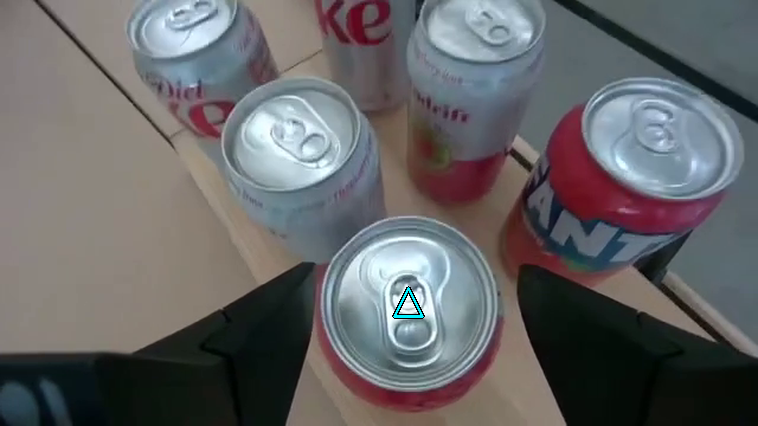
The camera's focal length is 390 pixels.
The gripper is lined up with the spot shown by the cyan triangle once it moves zero centimetres to the left and one centimetre down.
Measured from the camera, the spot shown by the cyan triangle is twelve centimetres away.
